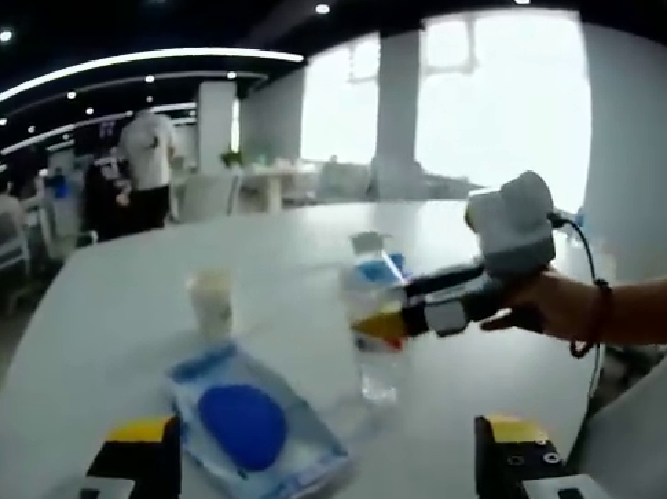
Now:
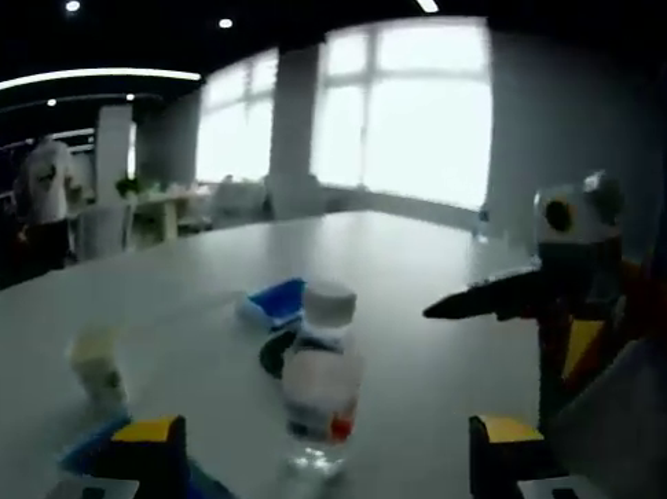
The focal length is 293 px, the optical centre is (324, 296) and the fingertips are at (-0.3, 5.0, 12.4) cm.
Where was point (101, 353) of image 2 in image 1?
[220, 287]
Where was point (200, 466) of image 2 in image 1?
[290, 386]
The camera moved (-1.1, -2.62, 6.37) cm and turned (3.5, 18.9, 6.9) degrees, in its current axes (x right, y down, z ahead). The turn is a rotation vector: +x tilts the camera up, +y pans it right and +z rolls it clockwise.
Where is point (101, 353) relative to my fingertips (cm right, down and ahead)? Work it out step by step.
In image 1: (220, 287)
Lens distortion: too large to triangulate
Depth by eye ≈ 22.8 cm
Right of the camera ≈ -22.7 cm
Down from the camera ≈ 5.8 cm
From the fingertips = (right, down, depth) − fingertips = (-22.7, 5.8, 22.8) − (-0.3, 5.0, 12.4) = (-22.4, 0.8, 10.4) cm
Between the fingers? no
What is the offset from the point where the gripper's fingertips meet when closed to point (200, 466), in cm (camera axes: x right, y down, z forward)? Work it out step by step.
In image 1: (290, 386)
Lens distortion: too large to triangulate
Depth by eye ≈ 20.0 cm
Right of the camera ≈ -10.6 cm
Down from the camera ≈ 14.4 cm
From the fingertips = (right, down, depth) − fingertips = (-10.6, 14.4, 20.0) − (-0.3, 5.0, 12.4) = (-10.3, 9.4, 7.6) cm
Between the fingers? no
